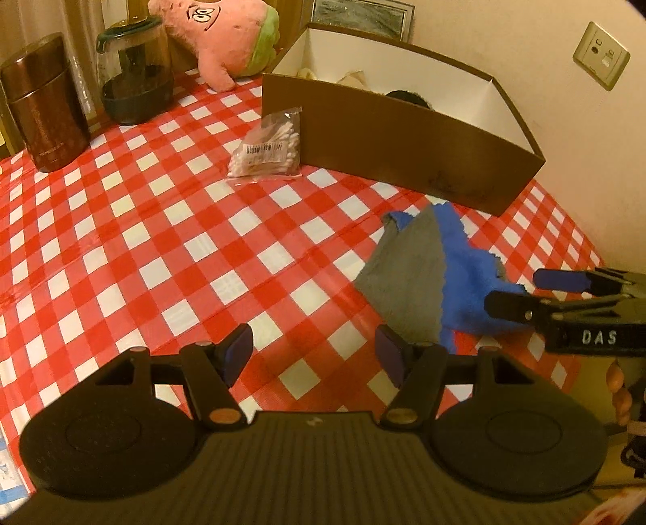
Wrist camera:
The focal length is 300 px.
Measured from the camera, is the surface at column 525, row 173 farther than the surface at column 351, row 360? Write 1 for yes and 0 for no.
1
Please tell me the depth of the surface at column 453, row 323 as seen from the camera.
0.263 meters
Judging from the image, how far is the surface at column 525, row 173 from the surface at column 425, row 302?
0.213 meters
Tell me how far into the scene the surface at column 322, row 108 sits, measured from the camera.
0.286 meters
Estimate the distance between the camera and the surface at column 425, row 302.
0.260 meters
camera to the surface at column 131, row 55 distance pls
0.286 meters
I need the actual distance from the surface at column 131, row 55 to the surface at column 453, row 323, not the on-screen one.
0.515 meters
